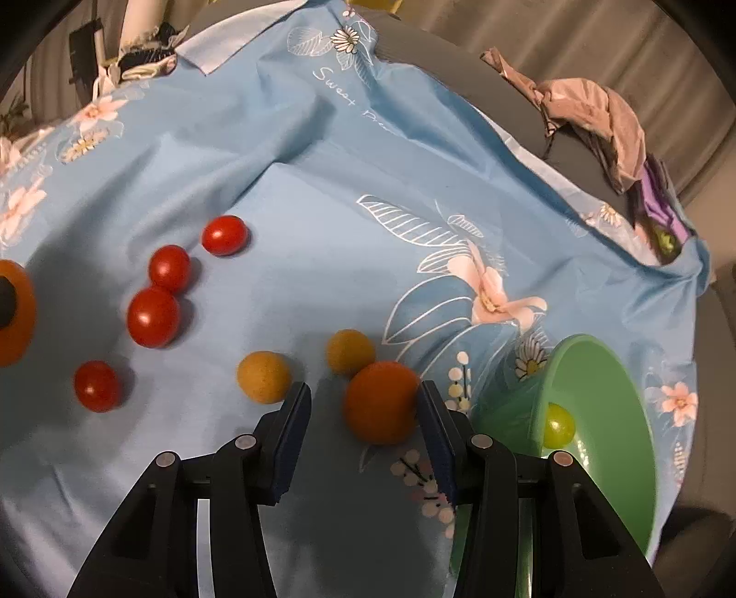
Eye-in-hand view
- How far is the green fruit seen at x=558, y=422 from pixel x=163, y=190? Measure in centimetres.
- 33.3 cm
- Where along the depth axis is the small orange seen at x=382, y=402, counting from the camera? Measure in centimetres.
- I'd estimate 11.7 cm.
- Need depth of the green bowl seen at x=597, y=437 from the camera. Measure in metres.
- Roughly 0.172 m.
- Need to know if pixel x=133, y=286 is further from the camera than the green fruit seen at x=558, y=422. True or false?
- false
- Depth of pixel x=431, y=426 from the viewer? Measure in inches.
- Depth: 3.6 in.
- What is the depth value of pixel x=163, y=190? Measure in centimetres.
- I'd say 14.9 cm.
